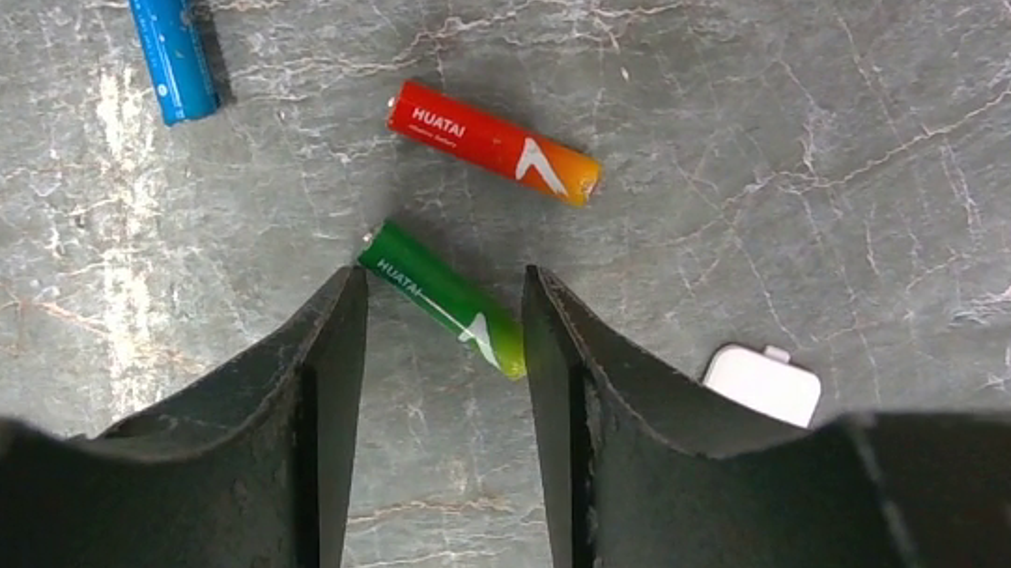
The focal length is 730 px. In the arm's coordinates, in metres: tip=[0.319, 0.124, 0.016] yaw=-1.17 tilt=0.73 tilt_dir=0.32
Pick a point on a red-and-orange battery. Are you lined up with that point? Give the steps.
Red-and-orange battery: pixel (425, 114)
Spot straight below the gripper: (441, 284)
Offset right in the picture ~ -0.003 m
Offset up in the picture ~ 0.035 m
Picture right, in the arm's axes = (cos(yaw), sin(yaw)) = (cos(-1.17), sin(-1.17)) = (0.390, -0.921)
Picture up, in the arm's axes = (-sin(yaw), cos(yaw)) = (0.921, 0.390)
Move = offset right * picture right + offset up * picture up = -0.003 * (0.390, -0.921) + 0.035 * (0.921, 0.390) = (0.031, 0.016) m
Goal = tip + move = (0.319, 0.124) + (0.031, 0.016) = (0.350, 0.140) m
Distance to move = sqrt(0.031**2 + 0.016**2) = 0.035 m
Lined up (within 0.02 m)? 0.035 >= 0.02, so no
